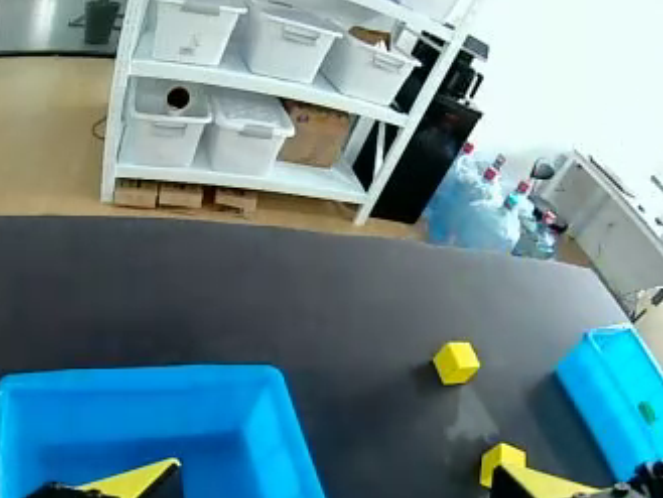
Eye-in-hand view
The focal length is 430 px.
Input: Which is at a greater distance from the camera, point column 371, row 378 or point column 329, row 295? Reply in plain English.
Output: Point column 329, row 295 is farther.
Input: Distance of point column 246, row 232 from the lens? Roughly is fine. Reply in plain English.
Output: Roughly 0.4 m.
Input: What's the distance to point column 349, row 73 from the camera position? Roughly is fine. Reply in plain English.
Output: About 1.5 m from the camera.
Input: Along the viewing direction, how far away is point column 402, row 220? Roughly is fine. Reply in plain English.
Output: It's roughly 2.1 m from the lens.
